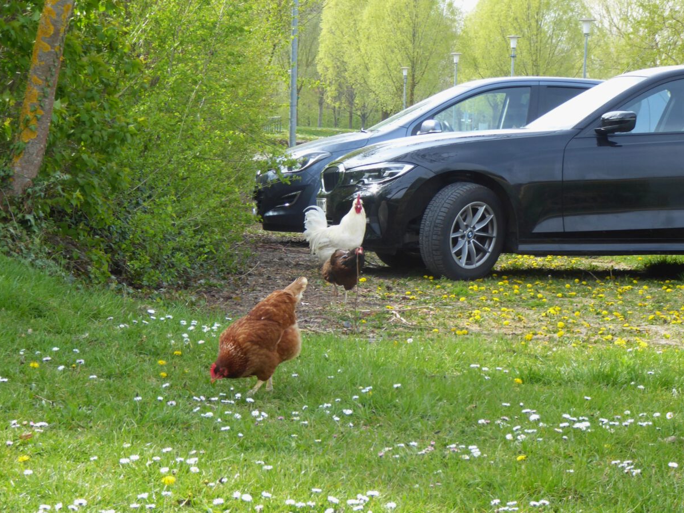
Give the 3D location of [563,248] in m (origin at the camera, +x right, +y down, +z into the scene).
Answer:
(2.11, -0.08, 7.85)

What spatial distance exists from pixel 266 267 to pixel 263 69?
8.83 feet

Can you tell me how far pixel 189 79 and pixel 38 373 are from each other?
12.6 ft

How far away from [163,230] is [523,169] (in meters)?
3.38

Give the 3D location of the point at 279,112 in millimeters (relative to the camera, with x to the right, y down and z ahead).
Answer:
(-906, -2097, 12059)

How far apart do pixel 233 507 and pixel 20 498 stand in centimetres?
76

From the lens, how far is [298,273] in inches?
328

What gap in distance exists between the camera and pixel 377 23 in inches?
1960

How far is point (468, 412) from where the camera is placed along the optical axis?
414cm

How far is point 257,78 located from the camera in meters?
9.47

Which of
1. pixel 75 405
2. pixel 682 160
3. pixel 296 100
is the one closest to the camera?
pixel 75 405

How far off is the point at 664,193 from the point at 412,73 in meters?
42.6

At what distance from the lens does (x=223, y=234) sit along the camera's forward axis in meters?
8.27

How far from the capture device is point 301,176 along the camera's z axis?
9948mm

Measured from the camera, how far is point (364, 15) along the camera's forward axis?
50963 millimetres

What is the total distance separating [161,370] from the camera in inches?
185

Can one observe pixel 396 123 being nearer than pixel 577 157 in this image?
No

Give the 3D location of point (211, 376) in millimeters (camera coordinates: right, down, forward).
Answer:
(-691, 638, 4386)

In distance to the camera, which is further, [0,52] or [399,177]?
[399,177]

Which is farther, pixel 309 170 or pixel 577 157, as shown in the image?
pixel 309 170

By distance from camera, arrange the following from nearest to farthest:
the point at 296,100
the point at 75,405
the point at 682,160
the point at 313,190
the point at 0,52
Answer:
1. the point at 75,405
2. the point at 0,52
3. the point at 682,160
4. the point at 313,190
5. the point at 296,100

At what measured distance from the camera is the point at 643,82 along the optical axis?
7.99 metres

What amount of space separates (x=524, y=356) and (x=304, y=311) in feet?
6.72
